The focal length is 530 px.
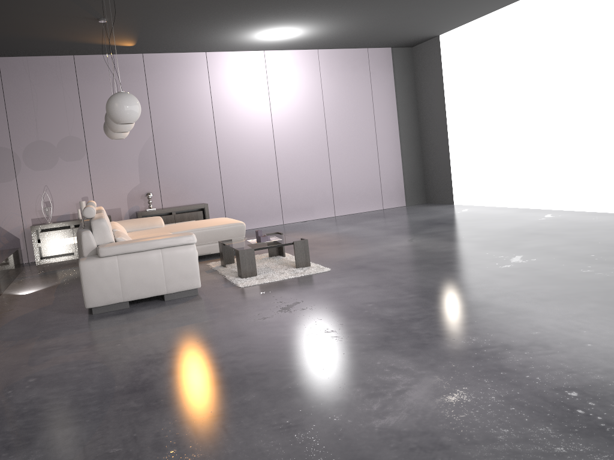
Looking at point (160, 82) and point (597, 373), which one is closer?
point (597, 373)

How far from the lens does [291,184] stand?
931 cm

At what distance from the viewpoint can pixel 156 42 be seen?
7.75m

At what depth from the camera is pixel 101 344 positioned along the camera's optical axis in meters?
3.46

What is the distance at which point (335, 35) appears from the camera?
846cm

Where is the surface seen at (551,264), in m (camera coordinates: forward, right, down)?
(4.30, 1.98, 0.49)

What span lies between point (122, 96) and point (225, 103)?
4.17 m

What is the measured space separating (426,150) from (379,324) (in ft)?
24.1

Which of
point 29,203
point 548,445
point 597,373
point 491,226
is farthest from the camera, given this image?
point 29,203

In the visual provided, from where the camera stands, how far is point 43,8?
5764 millimetres

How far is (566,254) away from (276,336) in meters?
2.83

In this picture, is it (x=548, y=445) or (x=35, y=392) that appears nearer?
(x=548, y=445)

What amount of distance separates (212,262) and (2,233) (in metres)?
3.66

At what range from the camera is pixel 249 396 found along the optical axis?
7.93ft

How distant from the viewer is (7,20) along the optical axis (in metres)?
6.03

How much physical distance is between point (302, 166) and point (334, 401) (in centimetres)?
725

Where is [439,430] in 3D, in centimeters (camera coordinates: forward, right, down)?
(195, 49, 83)

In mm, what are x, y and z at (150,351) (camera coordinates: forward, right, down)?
(3196, -940, 892)

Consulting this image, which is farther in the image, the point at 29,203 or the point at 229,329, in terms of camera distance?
the point at 29,203

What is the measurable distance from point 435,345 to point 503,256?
2.28 m

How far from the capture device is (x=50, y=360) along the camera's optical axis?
324 cm

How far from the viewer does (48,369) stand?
10.1ft

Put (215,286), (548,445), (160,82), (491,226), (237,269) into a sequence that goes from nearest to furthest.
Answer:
(548,445), (215,286), (237,269), (491,226), (160,82)
